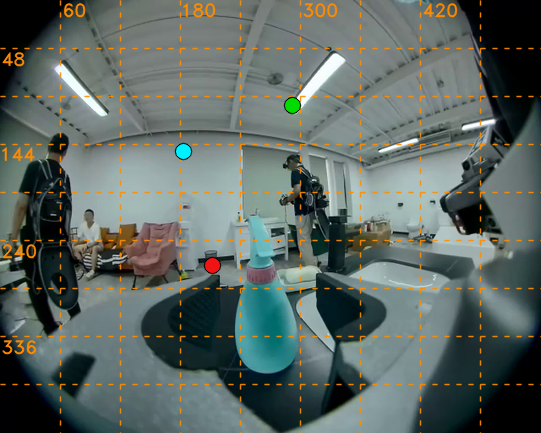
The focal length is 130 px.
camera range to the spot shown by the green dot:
1.6 meters
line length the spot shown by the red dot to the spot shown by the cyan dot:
2.3 meters
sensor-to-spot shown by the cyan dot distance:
2.2 meters
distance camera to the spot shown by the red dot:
2.1 meters
